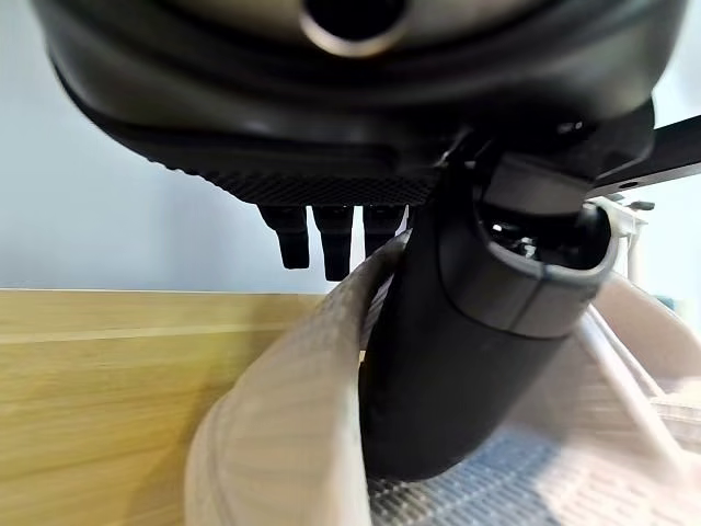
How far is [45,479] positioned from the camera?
13.0 centimetres

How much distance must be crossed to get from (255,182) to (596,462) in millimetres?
145

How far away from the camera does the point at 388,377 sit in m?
0.080

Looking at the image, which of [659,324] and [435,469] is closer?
[435,469]

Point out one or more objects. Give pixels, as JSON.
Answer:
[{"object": "side wall", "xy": [296, 415]}]

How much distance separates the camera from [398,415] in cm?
8.1

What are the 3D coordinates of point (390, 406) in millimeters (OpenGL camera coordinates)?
(6, -32, -82)

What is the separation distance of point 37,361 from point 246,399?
0.355ft

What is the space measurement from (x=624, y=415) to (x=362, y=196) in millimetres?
124

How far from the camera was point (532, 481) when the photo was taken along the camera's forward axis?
0.108 meters

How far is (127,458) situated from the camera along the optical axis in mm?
147

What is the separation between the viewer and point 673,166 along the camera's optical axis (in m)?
0.171

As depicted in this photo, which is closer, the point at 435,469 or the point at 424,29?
the point at 424,29

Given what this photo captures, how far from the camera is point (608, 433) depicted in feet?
0.398

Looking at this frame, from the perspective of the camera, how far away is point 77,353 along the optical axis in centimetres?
15.0

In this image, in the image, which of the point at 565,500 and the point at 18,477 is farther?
the point at 18,477

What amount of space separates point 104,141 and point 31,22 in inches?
2.33

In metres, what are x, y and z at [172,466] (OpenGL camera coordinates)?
(-0.090, -0.088, -0.153)
